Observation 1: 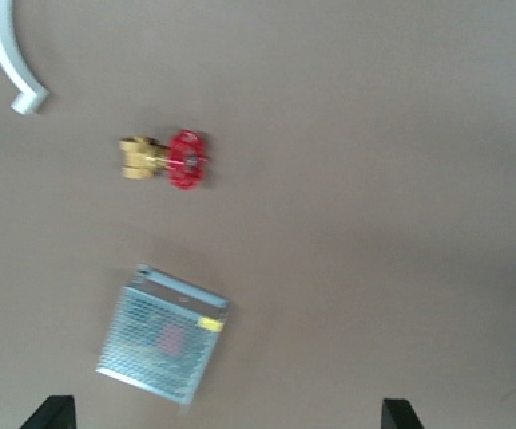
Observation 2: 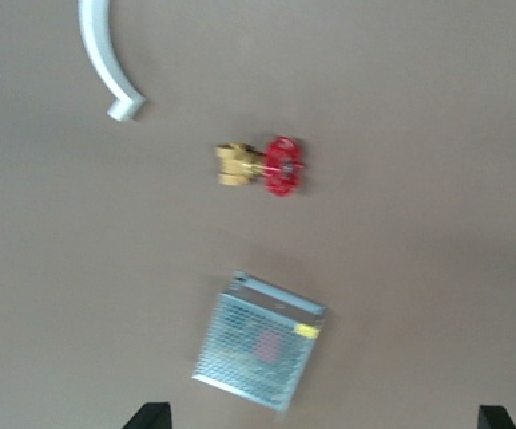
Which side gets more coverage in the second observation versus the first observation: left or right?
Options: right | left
left

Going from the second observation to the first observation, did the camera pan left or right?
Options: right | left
right

